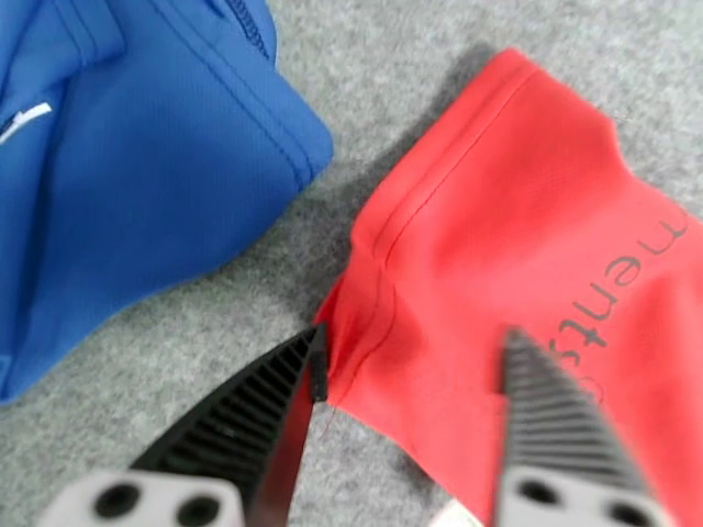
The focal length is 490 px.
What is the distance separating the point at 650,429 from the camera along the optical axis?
154 mm

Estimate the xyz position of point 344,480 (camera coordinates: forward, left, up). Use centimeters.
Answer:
(15.8, 0.2, -6.9)

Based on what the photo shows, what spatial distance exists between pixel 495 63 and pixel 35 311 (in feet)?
0.55

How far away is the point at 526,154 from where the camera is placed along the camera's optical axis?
159 millimetres

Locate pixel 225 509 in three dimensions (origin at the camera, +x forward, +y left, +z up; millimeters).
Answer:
(71, 18, -35)

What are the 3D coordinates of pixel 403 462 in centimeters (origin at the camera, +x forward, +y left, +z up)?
(16.2, -1.7, -6.4)

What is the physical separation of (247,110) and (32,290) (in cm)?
8.5

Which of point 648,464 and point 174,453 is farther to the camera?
point 648,464

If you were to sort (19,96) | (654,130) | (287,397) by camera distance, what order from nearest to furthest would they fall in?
(287,397) < (19,96) < (654,130)

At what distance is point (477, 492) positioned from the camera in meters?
0.15

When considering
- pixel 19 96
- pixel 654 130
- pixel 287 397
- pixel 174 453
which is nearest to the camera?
pixel 174 453

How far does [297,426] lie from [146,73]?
0.398ft

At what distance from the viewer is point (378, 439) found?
162 mm

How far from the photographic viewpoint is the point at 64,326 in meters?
0.15

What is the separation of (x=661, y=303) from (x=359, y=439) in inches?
4.12

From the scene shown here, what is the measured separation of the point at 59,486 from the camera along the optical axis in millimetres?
147

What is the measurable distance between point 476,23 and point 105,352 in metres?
0.18

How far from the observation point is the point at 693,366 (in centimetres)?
15.3

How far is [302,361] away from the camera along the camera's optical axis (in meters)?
0.12

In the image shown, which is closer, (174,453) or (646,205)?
(174,453)

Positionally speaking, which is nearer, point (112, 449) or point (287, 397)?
point (287, 397)

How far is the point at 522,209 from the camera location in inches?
6.10

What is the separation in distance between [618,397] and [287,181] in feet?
0.41
